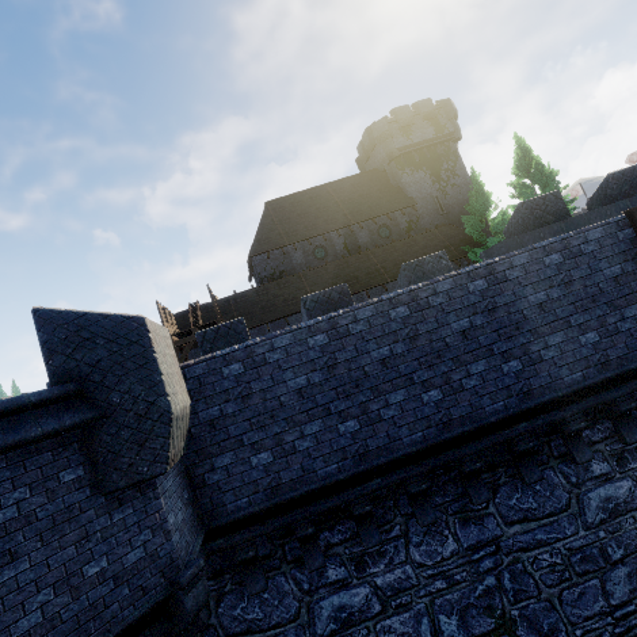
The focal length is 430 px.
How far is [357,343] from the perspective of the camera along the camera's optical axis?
24.6 ft

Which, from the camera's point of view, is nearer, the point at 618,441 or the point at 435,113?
the point at 618,441

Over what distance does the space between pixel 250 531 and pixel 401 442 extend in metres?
2.83

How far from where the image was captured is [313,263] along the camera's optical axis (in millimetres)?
36862

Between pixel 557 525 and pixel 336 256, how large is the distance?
30.5 metres

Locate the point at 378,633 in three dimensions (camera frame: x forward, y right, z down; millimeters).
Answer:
(7446, 939, 5119)

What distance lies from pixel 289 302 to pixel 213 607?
26.7 metres

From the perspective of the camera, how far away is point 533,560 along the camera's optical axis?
26.2 ft

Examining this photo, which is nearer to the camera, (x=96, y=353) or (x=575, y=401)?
(x=96, y=353)

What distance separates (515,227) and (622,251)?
5.44 meters

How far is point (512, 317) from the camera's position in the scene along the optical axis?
7969mm

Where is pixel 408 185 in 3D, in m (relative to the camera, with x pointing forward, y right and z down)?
(39.04, 7.85, -11.95)

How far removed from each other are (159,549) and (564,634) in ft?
23.1

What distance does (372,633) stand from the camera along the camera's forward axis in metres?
7.43

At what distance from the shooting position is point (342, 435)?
7.27 metres

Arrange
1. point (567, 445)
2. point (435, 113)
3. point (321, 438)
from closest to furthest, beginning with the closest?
point (321, 438) → point (567, 445) → point (435, 113)

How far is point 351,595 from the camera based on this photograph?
745 cm

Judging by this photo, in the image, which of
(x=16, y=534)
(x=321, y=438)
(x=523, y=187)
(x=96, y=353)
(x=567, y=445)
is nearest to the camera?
(x=16, y=534)

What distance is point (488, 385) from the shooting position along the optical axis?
774 centimetres

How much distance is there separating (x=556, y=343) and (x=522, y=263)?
1500mm

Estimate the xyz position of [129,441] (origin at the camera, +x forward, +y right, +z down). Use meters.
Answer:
(4.74, -2.13, 1.37)

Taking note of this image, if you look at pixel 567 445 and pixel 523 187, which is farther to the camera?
pixel 523 187

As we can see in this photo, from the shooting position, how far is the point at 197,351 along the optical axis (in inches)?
1243
